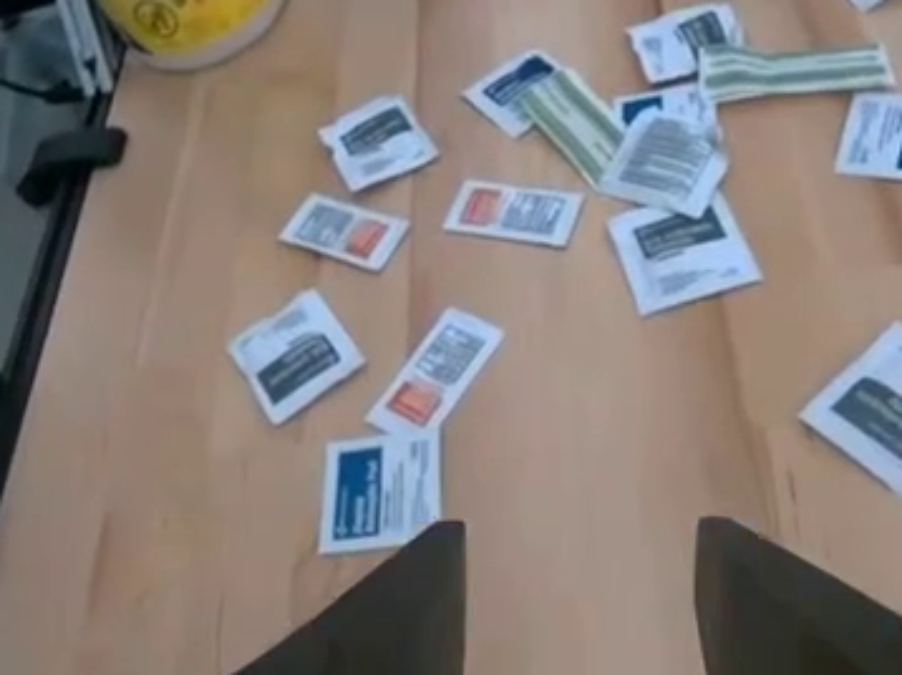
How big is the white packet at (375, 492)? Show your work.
Real size ~ 4.9 cm
Edges: (323, 492), (439, 492)
Apparent size = 439 - 323 = 116 px
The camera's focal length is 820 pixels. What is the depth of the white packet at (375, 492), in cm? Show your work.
Depth = focal length * real size / apparent size = 820 * 4.9 / 116 = 34.6 cm
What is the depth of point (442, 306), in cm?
37.0
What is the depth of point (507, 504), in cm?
31.8
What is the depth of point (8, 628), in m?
0.337
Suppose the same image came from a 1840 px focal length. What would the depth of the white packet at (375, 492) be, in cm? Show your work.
Depth = focal length * real size / apparent size = 1840 * 4.9 / 116 = 77.7 cm
